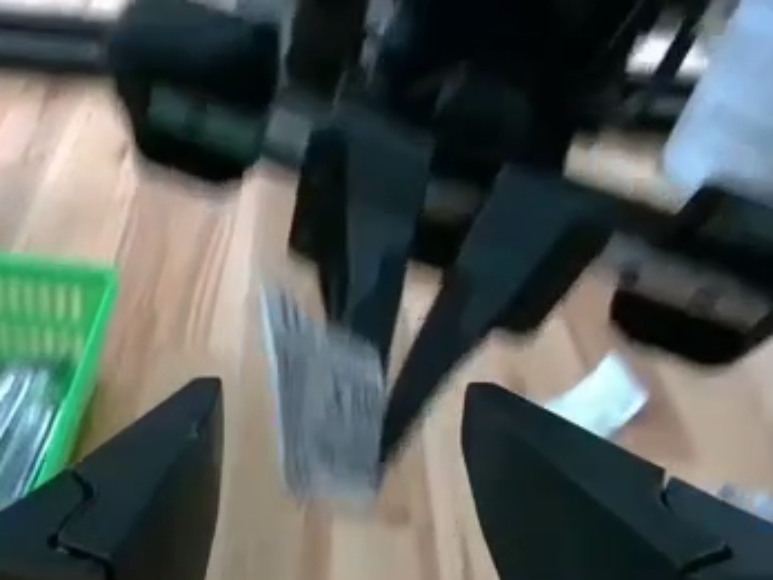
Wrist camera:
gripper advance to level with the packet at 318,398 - 0.009 m
